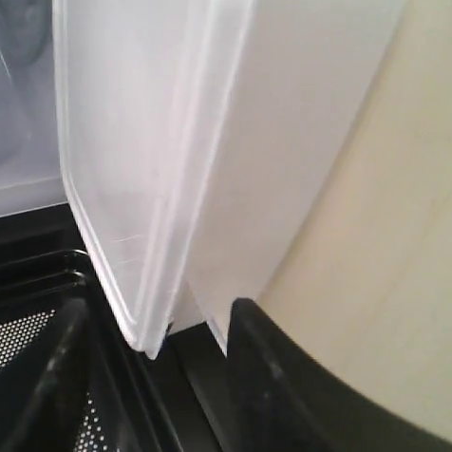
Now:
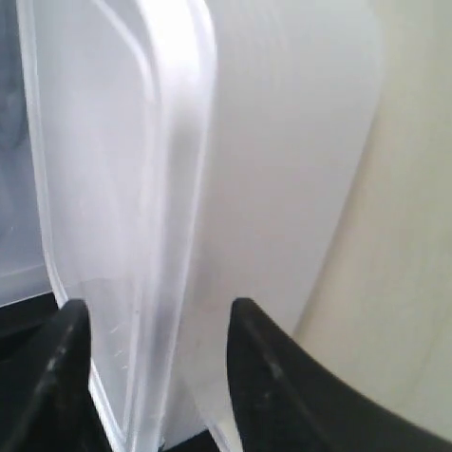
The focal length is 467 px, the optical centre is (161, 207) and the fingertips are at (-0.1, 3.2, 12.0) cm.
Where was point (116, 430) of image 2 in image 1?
[126, 317]
